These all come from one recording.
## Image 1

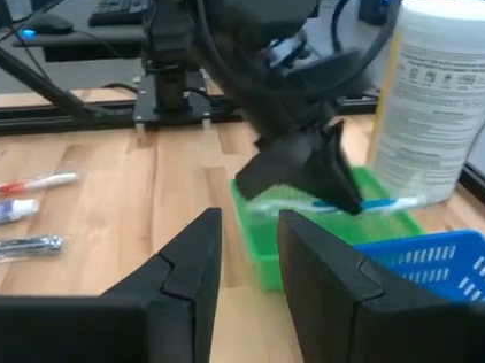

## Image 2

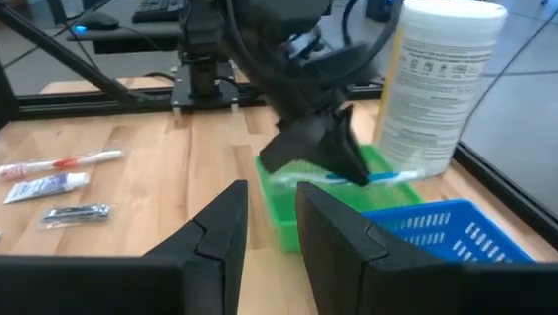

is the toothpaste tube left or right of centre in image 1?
Left.
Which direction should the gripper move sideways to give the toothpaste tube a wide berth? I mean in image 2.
Right.
